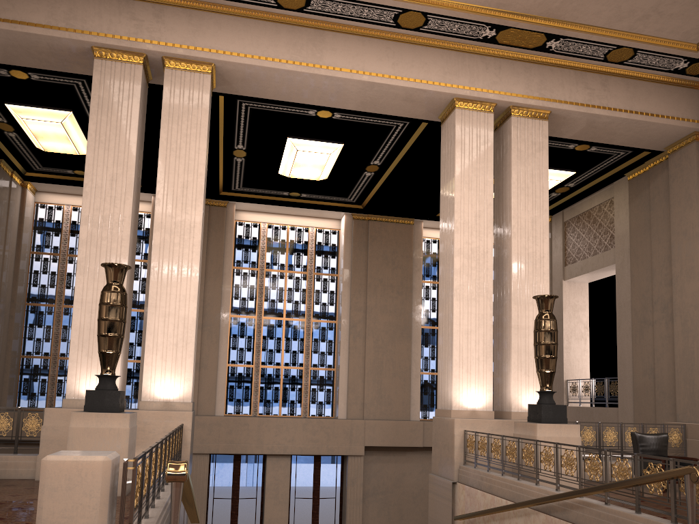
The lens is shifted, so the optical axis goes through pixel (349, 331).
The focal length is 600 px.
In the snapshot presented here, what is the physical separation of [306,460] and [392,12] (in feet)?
35.3

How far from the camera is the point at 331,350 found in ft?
55.2

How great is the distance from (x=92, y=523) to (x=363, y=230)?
548 inches

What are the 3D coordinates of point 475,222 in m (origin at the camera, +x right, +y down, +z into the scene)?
(2.11, -1.82, 10.08)

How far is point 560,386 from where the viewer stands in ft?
50.9

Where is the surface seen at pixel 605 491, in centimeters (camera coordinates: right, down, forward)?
(232, 146, 546)

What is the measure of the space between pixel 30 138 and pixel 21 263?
11.5 feet

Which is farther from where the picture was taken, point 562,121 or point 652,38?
point 562,121

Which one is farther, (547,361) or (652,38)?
(652,38)

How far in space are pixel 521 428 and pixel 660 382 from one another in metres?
4.98

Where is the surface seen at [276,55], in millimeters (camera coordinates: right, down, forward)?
(-1157, -4343, 9480)

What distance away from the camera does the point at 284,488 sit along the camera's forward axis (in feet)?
50.5

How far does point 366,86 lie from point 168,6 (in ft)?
10.7

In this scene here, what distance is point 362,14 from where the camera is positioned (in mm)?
9470

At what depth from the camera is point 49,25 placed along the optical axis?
346 inches

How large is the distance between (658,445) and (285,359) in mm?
9822

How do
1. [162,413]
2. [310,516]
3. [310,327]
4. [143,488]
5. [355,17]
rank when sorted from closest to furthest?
1. [143,488]
2. [162,413]
3. [355,17]
4. [310,516]
5. [310,327]

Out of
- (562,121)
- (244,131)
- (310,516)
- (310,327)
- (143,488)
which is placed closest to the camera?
(143,488)

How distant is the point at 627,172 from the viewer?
43.3 feet

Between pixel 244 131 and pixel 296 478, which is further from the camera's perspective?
pixel 296 478

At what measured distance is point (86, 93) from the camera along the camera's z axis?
1078 cm

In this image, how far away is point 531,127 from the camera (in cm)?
1050

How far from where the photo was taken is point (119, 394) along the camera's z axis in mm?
7242
